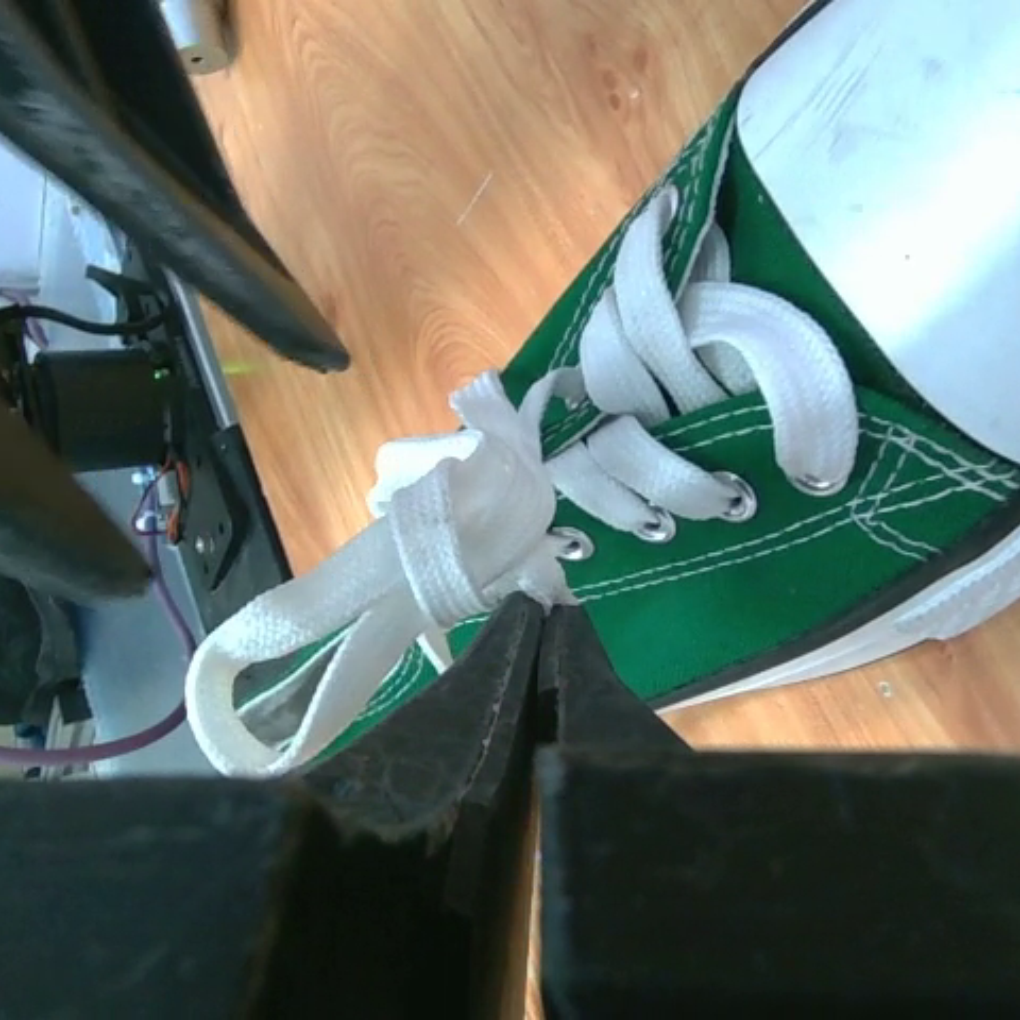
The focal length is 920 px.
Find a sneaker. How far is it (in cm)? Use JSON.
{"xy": [893, 345], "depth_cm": 12.0}
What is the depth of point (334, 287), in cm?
33.8
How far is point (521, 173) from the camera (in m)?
0.243
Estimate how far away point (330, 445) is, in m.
0.359
